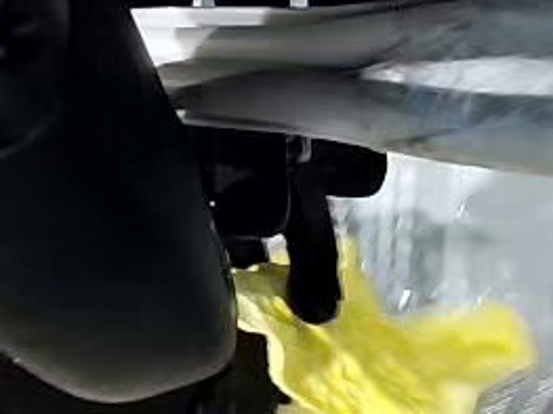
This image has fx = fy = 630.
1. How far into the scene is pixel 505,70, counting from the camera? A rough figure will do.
9 centimetres
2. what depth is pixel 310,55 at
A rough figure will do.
10 centimetres
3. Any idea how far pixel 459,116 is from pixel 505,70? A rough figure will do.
1 centimetre
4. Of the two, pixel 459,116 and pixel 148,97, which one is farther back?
Pixel 459,116
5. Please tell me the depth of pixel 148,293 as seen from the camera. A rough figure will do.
7 centimetres
